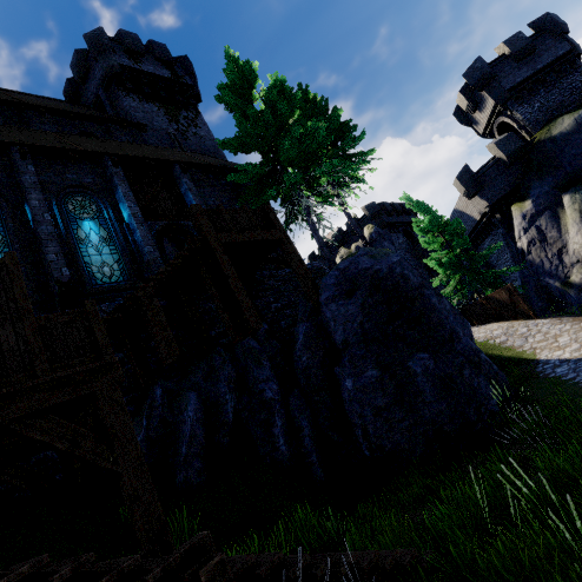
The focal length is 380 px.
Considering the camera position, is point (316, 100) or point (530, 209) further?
point (530, 209)

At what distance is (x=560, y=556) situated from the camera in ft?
15.0

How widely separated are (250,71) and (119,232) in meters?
10.2

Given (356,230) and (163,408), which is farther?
(356,230)

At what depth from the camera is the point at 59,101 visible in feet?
70.3

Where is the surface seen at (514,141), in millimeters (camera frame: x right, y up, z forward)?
(14875, 10061, 26054)

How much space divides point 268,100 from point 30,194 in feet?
31.1

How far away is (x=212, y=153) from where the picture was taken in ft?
78.1

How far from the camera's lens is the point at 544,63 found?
86.8 feet

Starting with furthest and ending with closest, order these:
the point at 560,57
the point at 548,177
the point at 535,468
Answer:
the point at 560,57
the point at 548,177
the point at 535,468

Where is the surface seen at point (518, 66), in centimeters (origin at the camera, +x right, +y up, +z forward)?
(1587, 1577, 2684)

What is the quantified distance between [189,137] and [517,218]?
22.0 m

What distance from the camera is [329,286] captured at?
11.6m

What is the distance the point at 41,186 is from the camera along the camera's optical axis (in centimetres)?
1132

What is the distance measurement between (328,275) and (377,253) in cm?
180

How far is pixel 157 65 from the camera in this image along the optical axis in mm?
24201

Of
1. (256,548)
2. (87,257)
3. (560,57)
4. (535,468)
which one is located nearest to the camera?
(256,548)

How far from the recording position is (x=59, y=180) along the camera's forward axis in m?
11.8

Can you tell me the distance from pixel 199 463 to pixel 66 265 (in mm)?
6494

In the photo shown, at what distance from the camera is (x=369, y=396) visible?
36.0 feet

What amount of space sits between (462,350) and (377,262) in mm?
3693

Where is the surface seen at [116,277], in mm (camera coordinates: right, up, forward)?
(-5552, 431, 11493)
